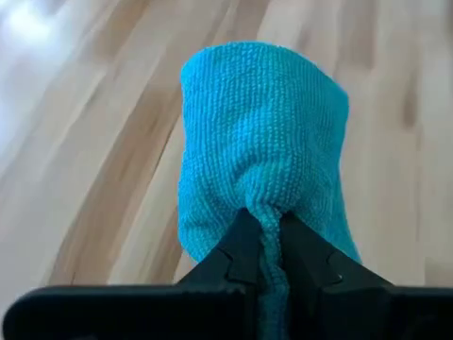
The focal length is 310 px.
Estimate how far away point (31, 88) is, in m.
0.268
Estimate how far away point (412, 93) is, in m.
0.289
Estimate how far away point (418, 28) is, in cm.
33.4
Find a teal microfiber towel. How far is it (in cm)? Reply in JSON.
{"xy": [265, 107], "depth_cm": 11.1}
